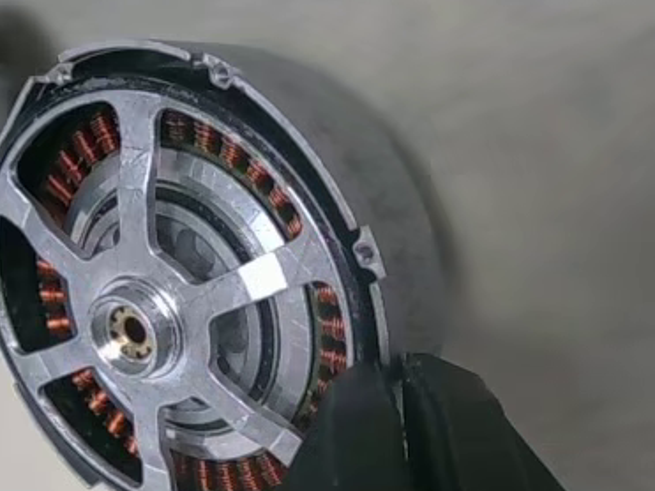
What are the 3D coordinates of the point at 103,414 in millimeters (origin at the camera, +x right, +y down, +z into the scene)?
(-44, 33, 134)

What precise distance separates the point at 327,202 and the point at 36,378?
0.07 meters

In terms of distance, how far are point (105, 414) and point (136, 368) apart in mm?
24

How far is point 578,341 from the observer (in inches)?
4.34

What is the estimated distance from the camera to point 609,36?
0.306 ft

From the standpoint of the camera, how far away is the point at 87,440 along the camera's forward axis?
0.433 feet

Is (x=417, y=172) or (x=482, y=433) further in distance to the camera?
(x=417, y=172)

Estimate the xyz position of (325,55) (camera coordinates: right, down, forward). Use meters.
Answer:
(0.000, -0.032, 0.122)

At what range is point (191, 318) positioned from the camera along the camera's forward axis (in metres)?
0.11

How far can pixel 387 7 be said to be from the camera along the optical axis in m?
0.11

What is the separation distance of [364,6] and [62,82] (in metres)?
0.05

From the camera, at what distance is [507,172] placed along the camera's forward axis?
108 millimetres

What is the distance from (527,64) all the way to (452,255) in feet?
0.11

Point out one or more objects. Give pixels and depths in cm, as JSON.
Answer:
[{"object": "spoked rotor", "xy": [163, 343], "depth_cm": 11.1}]

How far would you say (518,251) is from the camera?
0.366 ft

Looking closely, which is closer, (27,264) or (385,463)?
(385,463)

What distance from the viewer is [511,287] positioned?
0.376 feet
